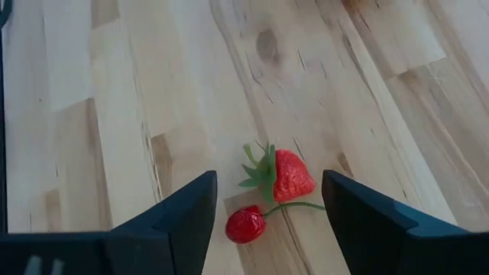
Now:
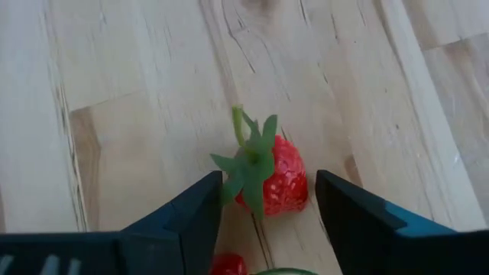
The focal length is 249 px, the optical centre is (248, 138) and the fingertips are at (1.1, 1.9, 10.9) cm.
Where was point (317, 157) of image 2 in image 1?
[319, 156]
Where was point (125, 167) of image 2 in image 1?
[189, 173]
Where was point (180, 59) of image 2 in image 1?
[222, 97]
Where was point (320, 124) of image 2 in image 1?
[319, 133]
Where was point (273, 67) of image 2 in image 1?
[284, 98]
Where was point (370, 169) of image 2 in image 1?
[356, 160]
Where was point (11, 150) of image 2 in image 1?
[114, 165]
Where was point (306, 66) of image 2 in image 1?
[306, 95]
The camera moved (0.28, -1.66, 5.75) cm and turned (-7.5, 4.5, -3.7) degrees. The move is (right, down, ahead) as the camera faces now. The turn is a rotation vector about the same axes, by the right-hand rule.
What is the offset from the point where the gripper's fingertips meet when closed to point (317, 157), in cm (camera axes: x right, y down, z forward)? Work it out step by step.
In image 1: (319, 156)
Lens distortion: small
With the camera's turn undone = (319, 156) rotated by (7.5, -4.5, 3.7) degrees = (298, 127)
Disparity in y = 127 - 157 = -30 px
Pixels from centre = 127 - 138 = -11 px
Depth = (focal length · move down - pixels from centre · move ahead) / disparity = (249 · (-1.66) - (-11) · 5.75) / (-30) = (-413.34 - (-63.25)) / (-30) = -350.09 / (-30) = 11.7 cm
Right of the camera = (x - centre x) · depth / focal length = (317 - 248) · 11.7 / 249 = 3.2 cm
Down from the camera = (y - centre y) · depth / focal length = (157 - 138) · 11.7 / 249 = 0.9 cm
Offset = (right, down, depth) - fingertips = (3.2, 0.9, 11.7) - (1.1, 1.9, 10.9) = (2.1, -1.0, 0.8) cm
Would closing now pinch that exact spot? maybe
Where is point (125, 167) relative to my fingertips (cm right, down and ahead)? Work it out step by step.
In image 1: (189, 173)
Lens distortion: small
With the camera's turn undone = (189, 173) rotated by (7.5, -4.5, 3.7) degrees = (167, 136)
Disparity in x = 167 - 125 = 42 px
Pixels from centre = 167 - 248 = -81 px
Depth = (focal length · move right - pixels from centre · move ahead) / disparity = (249 · 0.28 - (-81) · 5.75) / 42 = (69.72 - (-465.75)) / 42 = 535.47 / 42 = 12.7 cm
Right of the camera = (x - centre x) · depth / focal length = (125 - 248) · 12.7 / 249 = -6.3 cm
Down from the camera = (y - centre y) · depth / focal length = (167 - 138) · 12.7 / 249 = 1.5 cm
Offset = (right, down, depth) - fingertips = (-6.3, 1.5, 12.7) - (1.1, 1.9, 10.9) = (-7.4, -0.4, 1.8) cm
Would closing now pinch that exact spot? no
